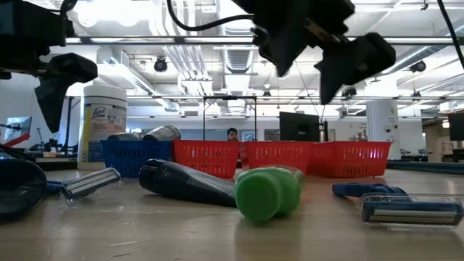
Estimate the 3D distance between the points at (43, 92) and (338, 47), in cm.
36.9
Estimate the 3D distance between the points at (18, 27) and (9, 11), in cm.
1.5
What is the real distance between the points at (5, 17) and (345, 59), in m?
0.33
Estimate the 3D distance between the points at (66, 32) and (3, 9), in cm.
5.6
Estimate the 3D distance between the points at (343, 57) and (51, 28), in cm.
30.8
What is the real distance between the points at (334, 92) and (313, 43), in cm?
9.2
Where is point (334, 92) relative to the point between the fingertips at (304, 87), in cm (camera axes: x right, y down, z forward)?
2.9, 0.3, 0.7
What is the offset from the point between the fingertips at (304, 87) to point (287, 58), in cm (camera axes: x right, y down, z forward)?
-1.9, -2.1, -1.5
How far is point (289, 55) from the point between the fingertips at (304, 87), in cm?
3.2
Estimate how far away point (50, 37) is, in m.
0.27
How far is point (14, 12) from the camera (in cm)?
23.1
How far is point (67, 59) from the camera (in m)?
0.32
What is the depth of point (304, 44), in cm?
28.6
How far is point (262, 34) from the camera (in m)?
0.29
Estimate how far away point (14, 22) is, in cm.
23.1
